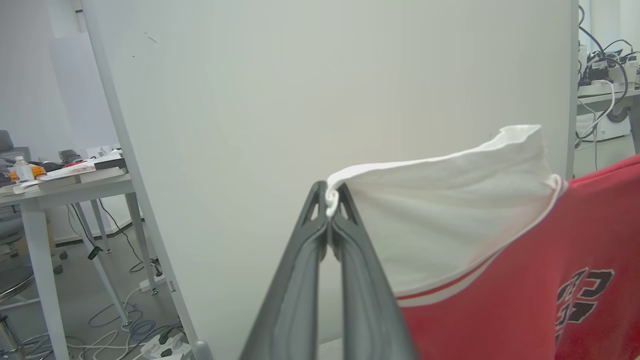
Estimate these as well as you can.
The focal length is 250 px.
Depth to the spot at pixel (296, 13), please. Give it in centimetres. Use a full sentence.
Seen from the camera, the spot at pixel (296, 13) lies at a depth of 46.1 cm.
Looking at this photo, would you say the spot at pixel (196, 272) is nearer to the camera than the spot at pixel (398, 92)? Reply YES or NO.
NO
Guess how far the spot at pixel (172, 215) is from the lens. Give it in centimetres. Use a full sentence.
Measured from the camera, the spot at pixel (172, 215) is 54.9 cm away.
So how far is the spot at pixel (486, 37) from the spot at pixel (196, 272) (centimetres)? Use a full sentence.
The segment joining the spot at pixel (486, 37) and the spot at pixel (196, 272) has a length of 92.9 cm.
